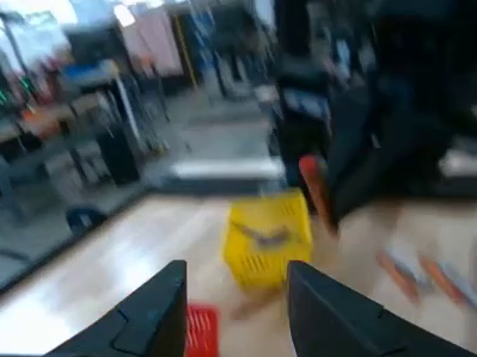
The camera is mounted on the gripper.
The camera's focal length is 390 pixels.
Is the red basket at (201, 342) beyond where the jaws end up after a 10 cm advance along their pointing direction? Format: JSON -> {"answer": true}
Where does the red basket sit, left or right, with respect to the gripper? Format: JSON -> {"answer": "left"}
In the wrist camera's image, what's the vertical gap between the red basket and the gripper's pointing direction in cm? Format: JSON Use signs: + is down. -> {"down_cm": 18.4}
